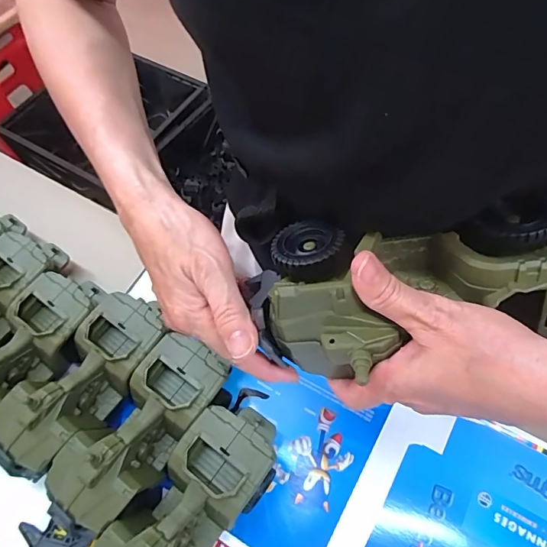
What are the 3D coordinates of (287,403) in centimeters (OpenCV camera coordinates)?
(1.5, 13.6, 45.8)

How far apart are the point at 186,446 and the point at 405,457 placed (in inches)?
8.17

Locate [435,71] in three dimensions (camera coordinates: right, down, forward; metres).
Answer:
(0.058, -0.071, 0.155)

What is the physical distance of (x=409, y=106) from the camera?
168 millimetres

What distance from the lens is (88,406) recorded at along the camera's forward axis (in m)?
0.440

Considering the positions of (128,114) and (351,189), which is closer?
(351,189)

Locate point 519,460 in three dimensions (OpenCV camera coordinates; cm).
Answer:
(23.6, 17.9, 40.8)

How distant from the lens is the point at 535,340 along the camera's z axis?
0.189 m

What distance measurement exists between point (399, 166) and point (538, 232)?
0.086 metres

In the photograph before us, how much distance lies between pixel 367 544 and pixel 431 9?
1.354ft

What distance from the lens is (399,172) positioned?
196 millimetres

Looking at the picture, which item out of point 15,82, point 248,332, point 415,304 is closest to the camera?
point 415,304

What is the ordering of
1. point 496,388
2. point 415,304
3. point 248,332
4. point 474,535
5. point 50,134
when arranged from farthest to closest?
1. point 50,134
2. point 474,535
3. point 248,332
4. point 415,304
5. point 496,388

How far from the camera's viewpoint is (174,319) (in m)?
0.272

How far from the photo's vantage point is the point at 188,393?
429 millimetres

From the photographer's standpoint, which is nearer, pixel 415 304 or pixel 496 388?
pixel 496 388

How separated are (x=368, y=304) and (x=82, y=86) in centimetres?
24.1

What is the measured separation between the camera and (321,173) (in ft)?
0.771

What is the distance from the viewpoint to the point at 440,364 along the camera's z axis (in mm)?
206

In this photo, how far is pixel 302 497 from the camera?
41.3cm

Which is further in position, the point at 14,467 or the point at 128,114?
the point at 14,467

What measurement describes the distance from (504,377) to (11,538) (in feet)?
1.512

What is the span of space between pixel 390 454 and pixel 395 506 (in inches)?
1.75
